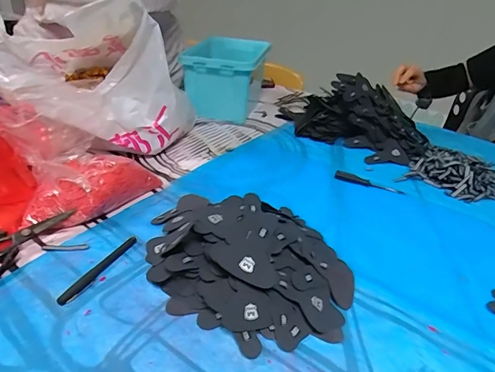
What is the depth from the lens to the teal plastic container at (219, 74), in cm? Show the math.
Edges: (179, 60), (265, 60)
True size across the view ≈ 24.7 cm
Apparent size = 265 - 179 = 86 px
Focal length ≈ 390 px
Distance = focal length * true size / apparent size = 390 * 24.7 / 86 = 112.0 cm
